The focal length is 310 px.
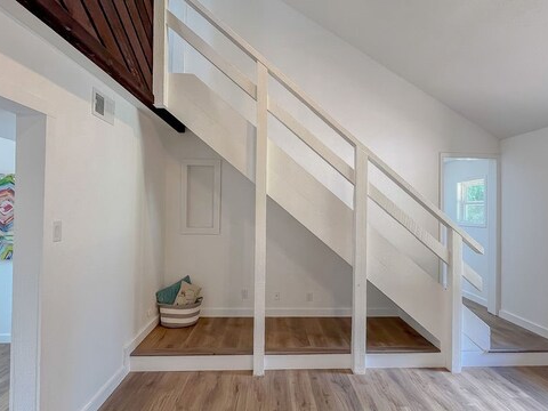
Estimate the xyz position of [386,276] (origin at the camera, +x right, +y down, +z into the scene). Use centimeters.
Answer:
(103, 65, 276)

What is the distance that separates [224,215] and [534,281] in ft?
11.7

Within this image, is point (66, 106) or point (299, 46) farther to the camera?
point (299, 46)

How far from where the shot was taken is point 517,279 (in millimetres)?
3469

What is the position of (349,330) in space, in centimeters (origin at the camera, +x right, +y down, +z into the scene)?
(82, 134, 328)

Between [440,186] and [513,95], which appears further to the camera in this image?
[440,186]

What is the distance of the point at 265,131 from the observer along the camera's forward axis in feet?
8.61

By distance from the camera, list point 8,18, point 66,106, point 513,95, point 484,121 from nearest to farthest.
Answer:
point 8,18, point 66,106, point 513,95, point 484,121

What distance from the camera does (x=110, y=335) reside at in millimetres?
2411

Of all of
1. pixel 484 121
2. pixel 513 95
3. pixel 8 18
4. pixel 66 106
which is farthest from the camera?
pixel 484 121

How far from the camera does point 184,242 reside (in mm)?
3772

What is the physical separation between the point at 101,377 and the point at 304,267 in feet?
7.34

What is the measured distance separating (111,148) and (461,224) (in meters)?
4.93

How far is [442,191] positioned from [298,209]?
207cm

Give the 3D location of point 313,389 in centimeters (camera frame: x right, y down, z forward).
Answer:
(32, 146, 243)

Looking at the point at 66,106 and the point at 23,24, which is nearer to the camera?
the point at 23,24

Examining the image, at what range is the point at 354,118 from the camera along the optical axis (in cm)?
375

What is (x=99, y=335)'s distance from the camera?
7.40 feet

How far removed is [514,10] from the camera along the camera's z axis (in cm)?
223

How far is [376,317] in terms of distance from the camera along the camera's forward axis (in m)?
3.70

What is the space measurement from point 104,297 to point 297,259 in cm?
210

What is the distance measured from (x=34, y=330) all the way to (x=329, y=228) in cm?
211

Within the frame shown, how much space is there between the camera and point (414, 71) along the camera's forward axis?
350 centimetres
